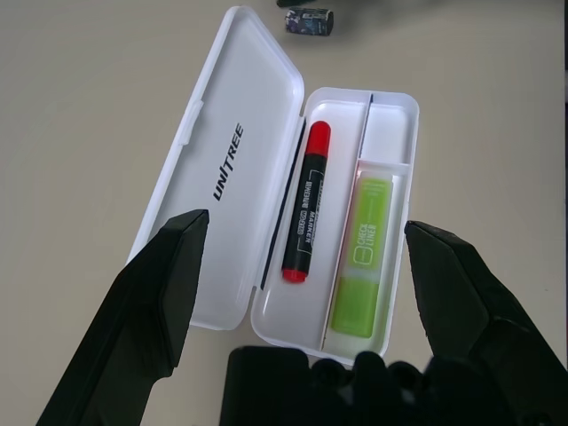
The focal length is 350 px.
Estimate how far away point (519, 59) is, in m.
0.273
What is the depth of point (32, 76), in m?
0.381
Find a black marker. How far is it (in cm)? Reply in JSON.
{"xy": [308, 197], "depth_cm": 24.8}
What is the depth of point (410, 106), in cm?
27.1
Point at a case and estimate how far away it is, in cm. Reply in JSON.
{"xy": [233, 161], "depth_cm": 22.9}
